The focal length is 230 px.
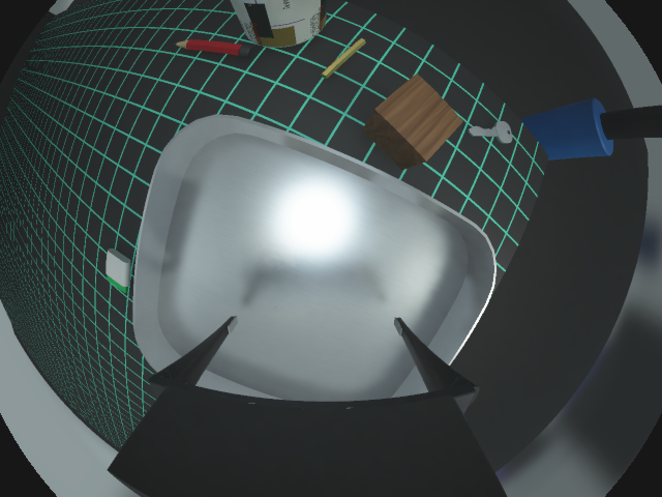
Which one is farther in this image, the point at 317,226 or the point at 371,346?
the point at 371,346

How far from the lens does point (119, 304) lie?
0.158m

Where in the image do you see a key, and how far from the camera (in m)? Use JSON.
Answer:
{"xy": [495, 130], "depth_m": 0.142}

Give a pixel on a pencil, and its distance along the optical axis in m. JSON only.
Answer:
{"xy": [218, 47], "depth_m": 0.112}

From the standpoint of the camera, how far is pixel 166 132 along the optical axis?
0.435 feet

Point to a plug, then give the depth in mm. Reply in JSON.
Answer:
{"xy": [118, 269], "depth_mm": 142}

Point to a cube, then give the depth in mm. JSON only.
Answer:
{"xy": [412, 123], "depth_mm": 106}

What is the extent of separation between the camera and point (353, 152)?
14.5 cm

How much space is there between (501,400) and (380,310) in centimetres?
209.1

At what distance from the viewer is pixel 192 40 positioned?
0.108 meters

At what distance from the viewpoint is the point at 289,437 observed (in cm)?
5.1

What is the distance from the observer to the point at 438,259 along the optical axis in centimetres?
16.0

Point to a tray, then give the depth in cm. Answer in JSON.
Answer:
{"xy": [300, 266], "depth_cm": 15.6}

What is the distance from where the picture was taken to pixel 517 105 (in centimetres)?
79.4

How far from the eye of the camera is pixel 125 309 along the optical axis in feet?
0.523

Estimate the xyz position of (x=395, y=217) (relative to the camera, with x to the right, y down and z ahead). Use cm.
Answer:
(4.4, -2.1, 15.2)

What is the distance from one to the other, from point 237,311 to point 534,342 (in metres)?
1.933

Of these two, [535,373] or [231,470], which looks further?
[535,373]

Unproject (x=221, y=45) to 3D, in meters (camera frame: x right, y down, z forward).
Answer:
(-0.083, -0.155, 0.112)

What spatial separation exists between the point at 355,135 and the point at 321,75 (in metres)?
0.052

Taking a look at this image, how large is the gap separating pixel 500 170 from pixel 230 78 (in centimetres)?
23.0
